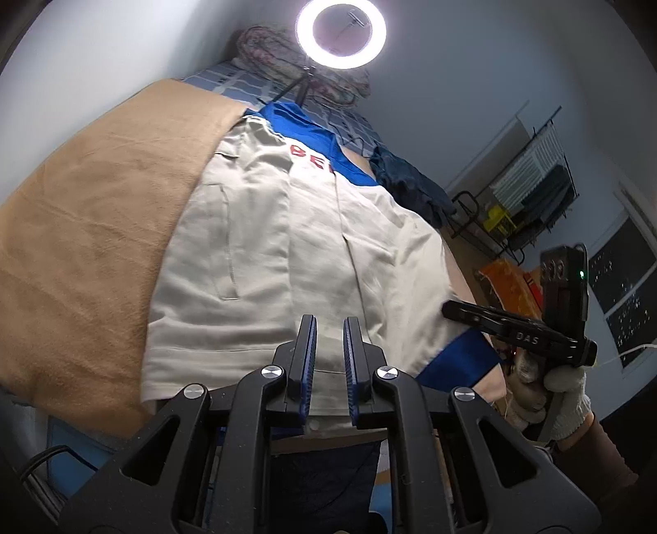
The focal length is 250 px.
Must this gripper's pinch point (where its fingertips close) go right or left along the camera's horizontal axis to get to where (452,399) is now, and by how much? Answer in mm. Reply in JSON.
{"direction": "right", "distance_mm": 39}

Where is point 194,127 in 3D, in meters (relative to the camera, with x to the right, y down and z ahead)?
(-0.271, -0.263, 0.401)

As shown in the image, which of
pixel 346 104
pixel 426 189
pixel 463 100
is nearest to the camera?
pixel 426 189

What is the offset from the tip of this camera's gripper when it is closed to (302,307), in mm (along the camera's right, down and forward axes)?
(-31, 24, 165)

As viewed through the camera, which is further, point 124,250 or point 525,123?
point 525,123

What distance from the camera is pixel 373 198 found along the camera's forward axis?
58.0cm

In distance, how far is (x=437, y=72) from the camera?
144.8 cm

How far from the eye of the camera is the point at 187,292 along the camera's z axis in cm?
21.1

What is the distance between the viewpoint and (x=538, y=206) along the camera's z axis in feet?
6.040

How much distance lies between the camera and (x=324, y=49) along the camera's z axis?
0.548 m

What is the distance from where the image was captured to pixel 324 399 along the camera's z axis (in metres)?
0.227

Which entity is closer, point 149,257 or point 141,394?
point 141,394

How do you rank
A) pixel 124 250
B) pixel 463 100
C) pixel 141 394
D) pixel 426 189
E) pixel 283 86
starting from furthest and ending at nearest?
pixel 463 100 > pixel 283 86 > pixel 426 189 > pixel 124 250 > pixel 141 394

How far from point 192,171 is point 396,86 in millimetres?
1842

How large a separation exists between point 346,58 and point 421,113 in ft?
4.941

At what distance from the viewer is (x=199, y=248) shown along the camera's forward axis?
24.4 cm

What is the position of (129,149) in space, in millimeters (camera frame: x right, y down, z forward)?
(-315, -172, 274)

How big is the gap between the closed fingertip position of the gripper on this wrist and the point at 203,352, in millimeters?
133

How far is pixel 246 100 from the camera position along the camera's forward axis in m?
0.671

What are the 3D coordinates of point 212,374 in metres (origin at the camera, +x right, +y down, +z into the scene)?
(-0.100, 0.099, 0.183)

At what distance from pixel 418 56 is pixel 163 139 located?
1908 mm

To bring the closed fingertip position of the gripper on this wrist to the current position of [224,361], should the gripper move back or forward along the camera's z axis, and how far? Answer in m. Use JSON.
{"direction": "forward", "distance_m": 0.065}

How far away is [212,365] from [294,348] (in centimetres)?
13.9

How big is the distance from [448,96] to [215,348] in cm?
229.5

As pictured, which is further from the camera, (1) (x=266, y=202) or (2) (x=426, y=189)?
(2) (x=426, y=189)

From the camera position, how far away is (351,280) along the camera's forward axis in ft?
1.210

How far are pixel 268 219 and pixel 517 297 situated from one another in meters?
1.952
